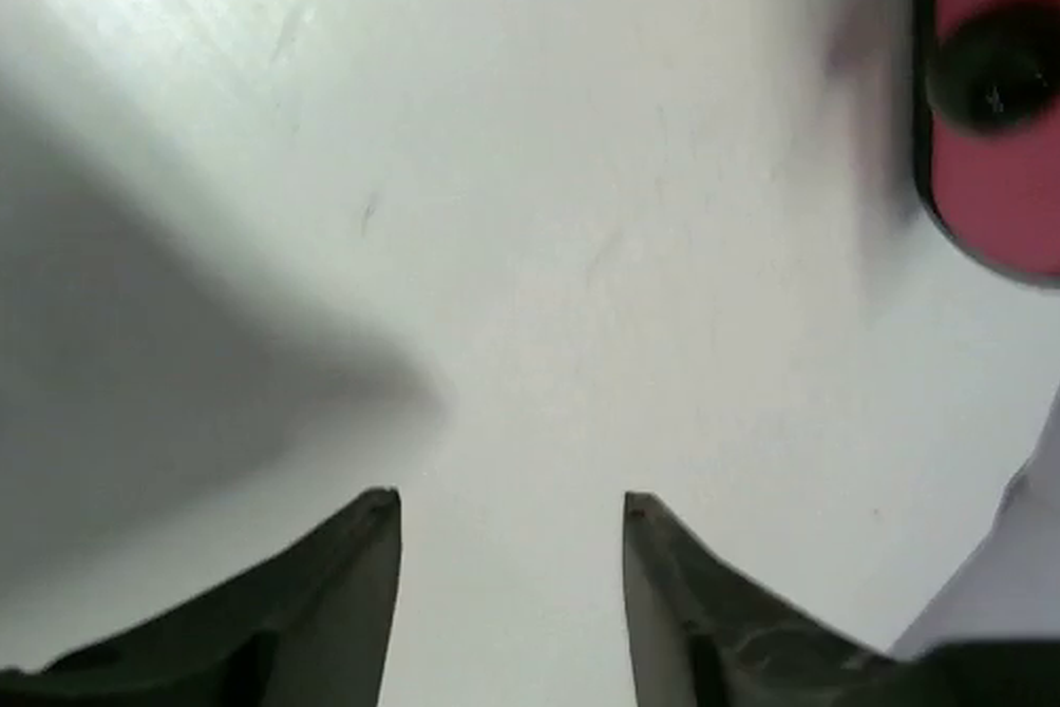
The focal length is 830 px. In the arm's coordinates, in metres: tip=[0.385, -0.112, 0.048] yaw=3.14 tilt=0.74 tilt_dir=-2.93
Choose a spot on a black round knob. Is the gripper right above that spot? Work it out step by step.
Black round knob: at (1001, 68)
Where the gripper would land: (391, 406)
Error right in the image ~ 0.130 m
Error up in the image ~ 0.049 m
Image right, in the arm's axes = (cos(yaw), sin(yaw)) = (cos(3.14), sin(3.14)) = (-1.000, 0.002)
Image up, in the arm's axes = (-sin(yaw), cos(yaw)) = (-0.002, -1.000)
Move = error right * image right + error up * image up = 0.130 * (-1.000, 0.002) + 0.049 * (-0.002, -1.000) = (-0.130, -0.049) m
Goal = tip + move = (0.385, -0.112) + (-0.130, -0.049) = (0.255, -0.161) m
Length of the move = sqrt((-0.130)**2 + (-0.049)**2) = 0.139 m
Lined up (within 0.02 m)? 0.139 >= 0.02, so no
